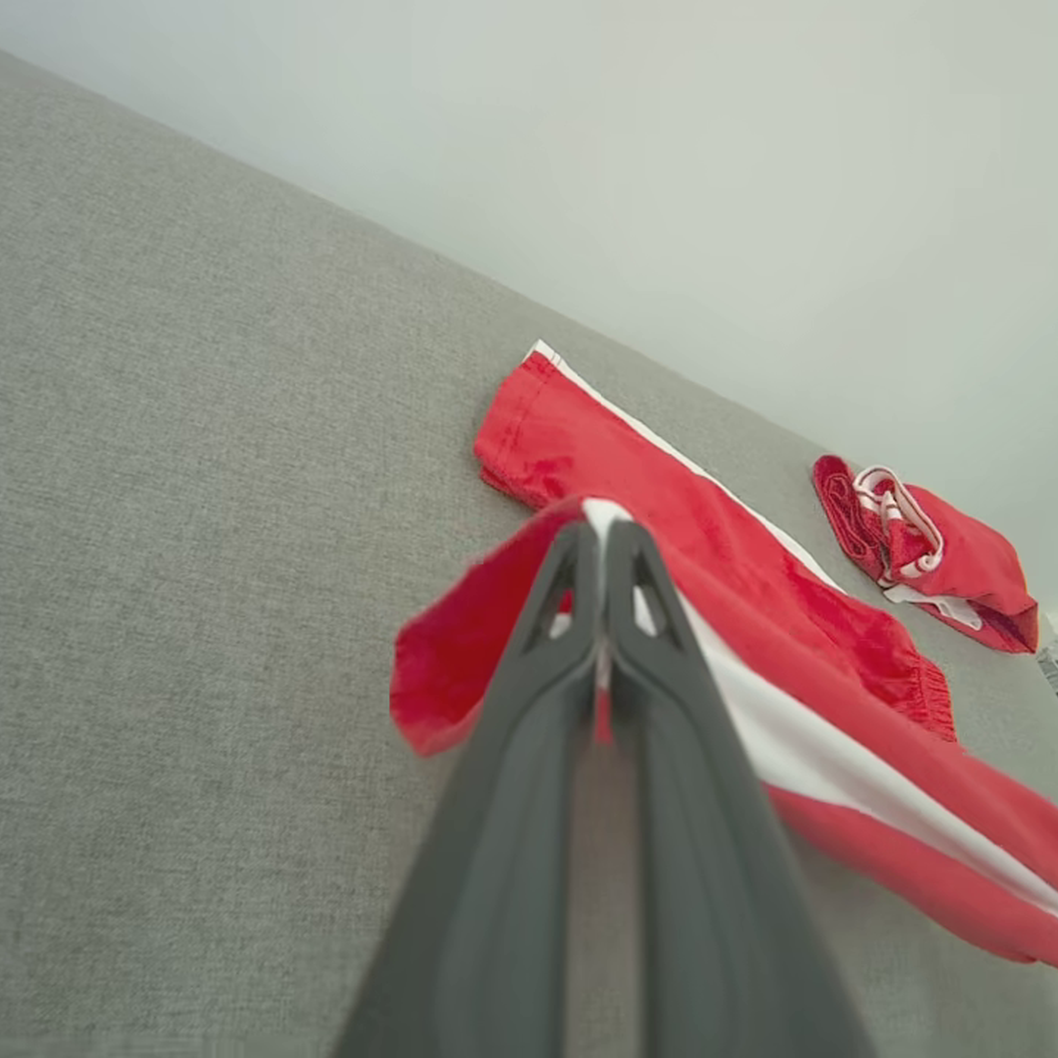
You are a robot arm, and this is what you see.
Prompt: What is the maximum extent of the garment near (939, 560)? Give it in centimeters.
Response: about 19.3 cm

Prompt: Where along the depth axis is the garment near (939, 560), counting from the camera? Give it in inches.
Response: about 18.9 in

